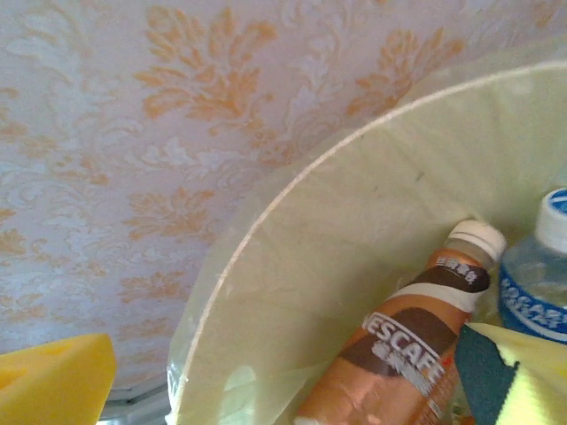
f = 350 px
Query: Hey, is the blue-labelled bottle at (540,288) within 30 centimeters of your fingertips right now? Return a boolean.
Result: True
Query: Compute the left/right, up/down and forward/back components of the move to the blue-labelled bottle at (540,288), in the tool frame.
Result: 13.1 centimeters to the right, then 3.9 centimeters down, then 7.4 centimeters forward
